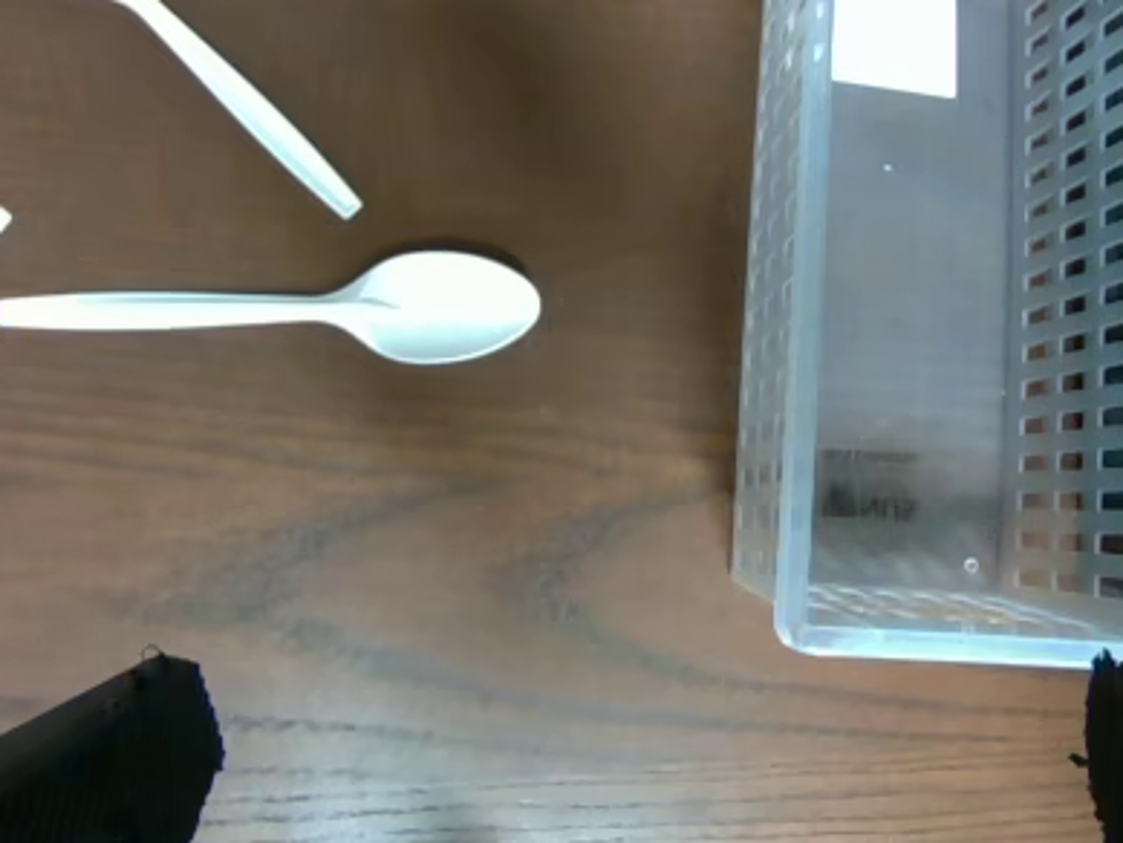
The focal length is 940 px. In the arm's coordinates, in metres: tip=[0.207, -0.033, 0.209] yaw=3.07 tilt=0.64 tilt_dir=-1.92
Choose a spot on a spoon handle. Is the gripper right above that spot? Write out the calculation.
Spoon handle: at (243, 102)
Where the gripper would land: (500, 584)
Offset right in the image ≈ -0.091 m
Offset up in the image ≈ 0.157 m
Image right, in the arm's axes = (cos(yaw), sin(yaw)) = (cos(3.07), sin(3.07)) = (-0.997, 0.072)
Image up, in the arm's axes = (-sin(yaw), cos(yaw)) = (-0.072, -0.997)
Move = offset right × image right + offset up × image up = -0.091 × (-0.997, 0.072) + 0.157 × (-0.072, -0.997) = (0.079, -0.163) m
New position = tip + move = (0.207, -0.033) + (0.079, -0.163) = (0.286, -0.196) m
Distance to move = √(0.079² + (-0.163)²) = 0.181 m
Lined up (within 0.02 m)? 0.181 ≥ 0.02, so no
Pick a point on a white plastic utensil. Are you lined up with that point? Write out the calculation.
White plastic utensil: at (437, 307)
Where the gripper would land: (500, 584)
Offset right in the image ≈ -0.024 m
Offset up in the image ≈ 0.089 m
Image right, in the arm's axes = (cos(yaw), sin(yaw)) = (cos(3.07), sin(3.07)) = (-0.997, 0.072)
Image up, in the arm's axes = (-sin(yaw), cos(yaw)) = (-0.072, -0.997)
Move = offset right × image right + offset up × image up = -0.024 × (-0.997, 0.072) + 0.089 × (-0.072, -0.997) = (0.018, -0.090) m
New position = tip + move = (0.207, -0.033) + (0.018, -0.090) = (0.225, -0.123) m
Distance to move = √(0.018² + (-0.090)²) = 0.092 m
Lined up (within 0.02 m)? 0.092 ≥ 0.02, so no
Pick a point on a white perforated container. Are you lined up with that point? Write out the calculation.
White perforated container: at (974, 483)
Where the gripper would land: (500, 584)
Offset right in the image ≈ 0.171 m
Offset up in the image ≈ 0.037 m
Image right, in the arm's axes = (cos(yaw), sin(yaw)) = (cos(3.07), sin(3.07)) = (-0.997, 0.072)
Image up, in the arm's axes = (-sin(yaw), cos(yaw)) = (-0.072, -0.997)
Move = offset right × image right + offset up × image up = 0.171 × (-0.997, 0.072) + 0.037 × (-0.072, -0.997) = (-0.173, -0.025) m
New position = tip + move = (0.207, -0.033) + (-0.173, -0.025) = (0.034, -0.058) m
Distance to move = √((-0.173)² + (-0.025)²) = 0.175 m
Lined up (within 0.02 m)? 0.175 ≥ 0.02, so no
